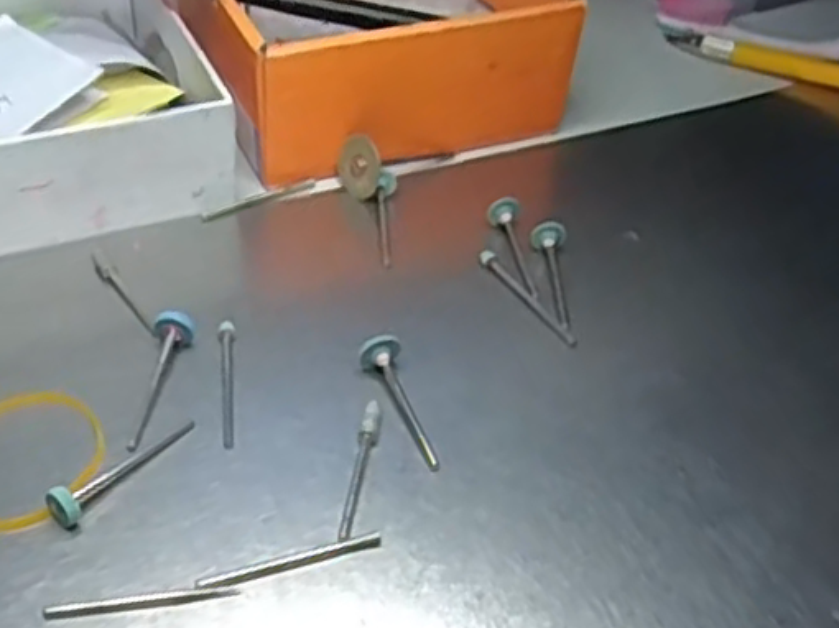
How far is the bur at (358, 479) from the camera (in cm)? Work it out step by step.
Endpoints: (377, 401), (340, 541)
Real span: about 3.6 cm
Span in the image = sqrt((377 - 340)^2 + (541 - 401)^2) = 145 px
Focal length: about 980 px
Distance = focal length * real span / span in the image = 980 * 3.6 / 145 = 24.3 cm
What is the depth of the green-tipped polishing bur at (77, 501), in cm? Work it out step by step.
Endpoints: (65, 530), (192, 421)
Real span: about 4.1 cm
Span in the image = sqrt((192 - 65)^2 + (530 - 421)^2) = 167 px
Distance = focal length * real span / span in the image = 980 * 4.1 / 167 = 24.1 cm
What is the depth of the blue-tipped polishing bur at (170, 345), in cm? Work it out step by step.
Endpoints: (166, 311), (138, 450)
Real span: about 3.8 cm
Span in the image = sqrt((166 - 138)^2 + (450 - 311)^2) = 142 px
Distance = focal length * real span / span in the image = 980 * 3.8 / 142 = 26.2 cm
